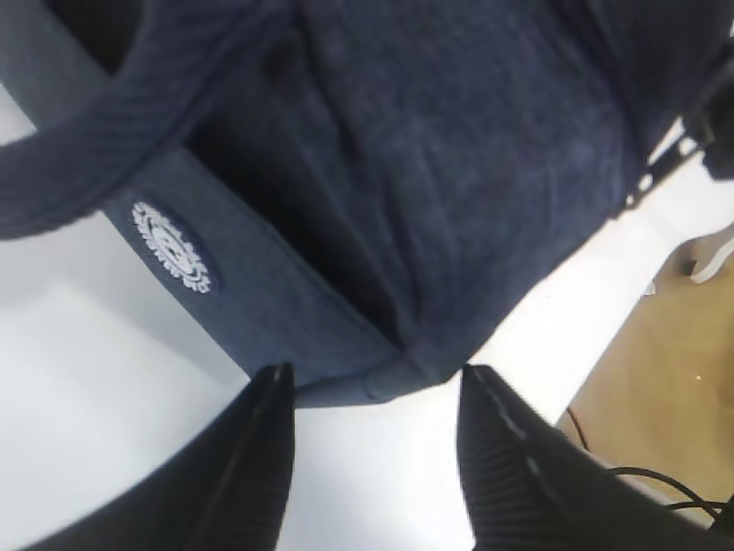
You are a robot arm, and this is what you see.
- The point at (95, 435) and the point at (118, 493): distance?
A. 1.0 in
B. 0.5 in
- A
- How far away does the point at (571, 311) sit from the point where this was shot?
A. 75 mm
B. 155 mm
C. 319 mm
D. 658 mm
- C
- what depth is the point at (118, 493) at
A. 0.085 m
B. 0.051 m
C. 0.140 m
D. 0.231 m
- D
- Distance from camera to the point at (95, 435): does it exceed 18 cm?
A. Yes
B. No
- A
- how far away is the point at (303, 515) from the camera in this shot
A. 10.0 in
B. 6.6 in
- A
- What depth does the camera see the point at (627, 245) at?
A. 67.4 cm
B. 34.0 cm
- B
